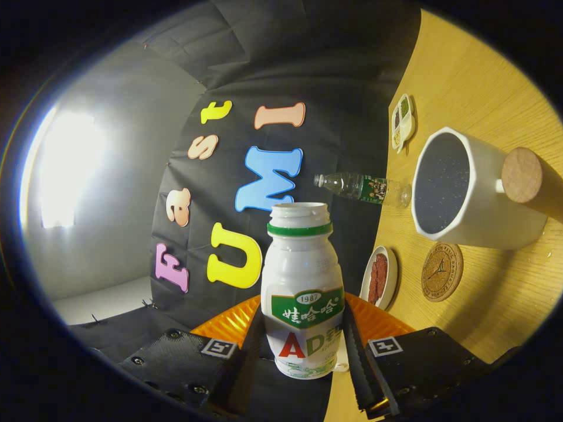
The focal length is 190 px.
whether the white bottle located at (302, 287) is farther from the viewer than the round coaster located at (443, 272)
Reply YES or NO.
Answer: NO
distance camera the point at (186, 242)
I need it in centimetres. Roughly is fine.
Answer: approx. 89 cm
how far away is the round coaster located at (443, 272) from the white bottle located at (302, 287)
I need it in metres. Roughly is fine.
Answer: approx. 0.19 m
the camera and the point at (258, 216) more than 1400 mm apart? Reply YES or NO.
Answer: NO
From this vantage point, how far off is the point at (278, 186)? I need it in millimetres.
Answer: approx. 766 mm
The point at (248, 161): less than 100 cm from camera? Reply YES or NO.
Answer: YES
